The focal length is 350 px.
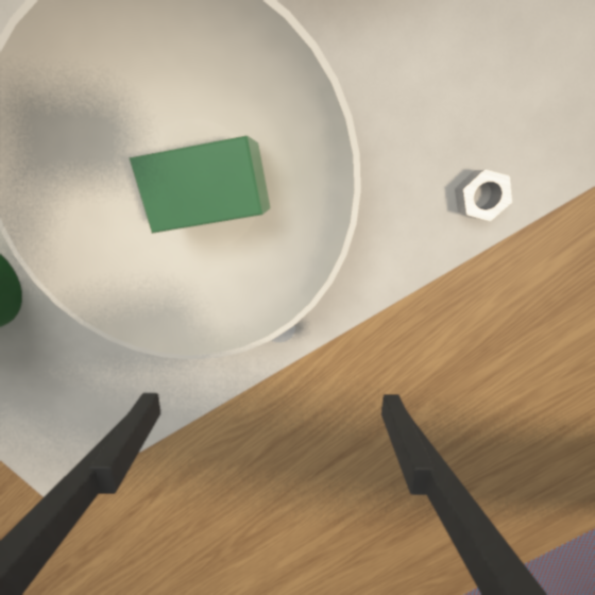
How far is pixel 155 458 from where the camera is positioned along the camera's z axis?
29.2cm

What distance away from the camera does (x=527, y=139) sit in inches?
7.96

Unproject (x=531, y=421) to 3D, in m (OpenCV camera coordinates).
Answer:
(0.181, 0.096, 0.267)

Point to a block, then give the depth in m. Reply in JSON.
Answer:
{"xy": [202, 184], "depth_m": 0.172}

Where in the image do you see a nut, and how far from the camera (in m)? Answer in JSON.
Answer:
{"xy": [495, 198], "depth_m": 0.207}

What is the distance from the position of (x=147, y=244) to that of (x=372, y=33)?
0.18 m

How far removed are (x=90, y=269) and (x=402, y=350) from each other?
0.21m

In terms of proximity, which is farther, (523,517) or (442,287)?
(523,517)

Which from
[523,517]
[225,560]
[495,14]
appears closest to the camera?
[495,14]

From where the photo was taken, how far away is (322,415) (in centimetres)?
27.2

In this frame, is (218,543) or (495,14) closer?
(495,14)

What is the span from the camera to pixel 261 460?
0.947 feet

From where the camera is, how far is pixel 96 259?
0.21 metres

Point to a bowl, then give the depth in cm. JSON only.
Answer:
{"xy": [159, 98], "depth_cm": 19.6}

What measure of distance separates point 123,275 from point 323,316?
13.2 cm

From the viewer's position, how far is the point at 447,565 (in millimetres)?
323

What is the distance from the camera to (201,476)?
0.30 m

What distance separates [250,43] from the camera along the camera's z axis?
16.7 cm

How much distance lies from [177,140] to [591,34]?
23.3 cm

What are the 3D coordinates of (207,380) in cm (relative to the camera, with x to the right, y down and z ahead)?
(-6.8, 6.4, 26.3)
